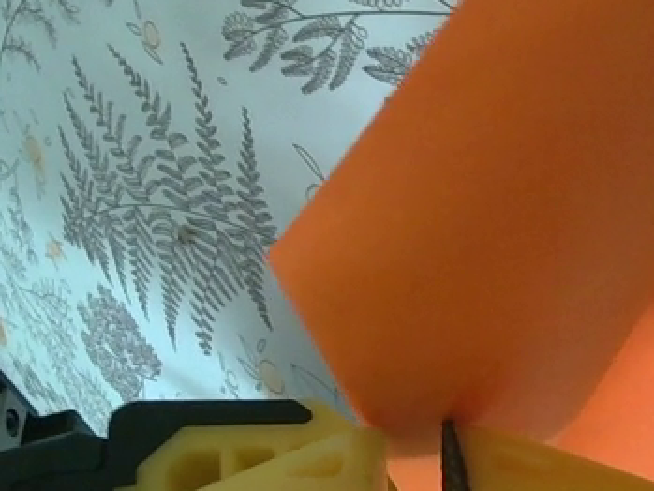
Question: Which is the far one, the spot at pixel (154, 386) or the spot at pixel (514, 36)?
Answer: spot at pixel (154, 386)

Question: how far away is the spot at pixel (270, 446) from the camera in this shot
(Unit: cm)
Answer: 15.0

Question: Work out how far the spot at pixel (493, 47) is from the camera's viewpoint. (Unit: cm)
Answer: 7.0

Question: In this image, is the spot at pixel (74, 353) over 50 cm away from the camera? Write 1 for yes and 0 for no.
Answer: 0

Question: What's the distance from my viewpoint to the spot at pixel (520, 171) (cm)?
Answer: 7.6

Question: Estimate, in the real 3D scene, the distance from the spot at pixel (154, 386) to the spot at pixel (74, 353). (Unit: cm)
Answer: 8.2

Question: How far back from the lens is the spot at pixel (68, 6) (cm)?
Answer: 23.5

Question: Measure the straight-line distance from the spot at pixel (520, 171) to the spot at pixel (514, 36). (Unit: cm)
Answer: 1.4

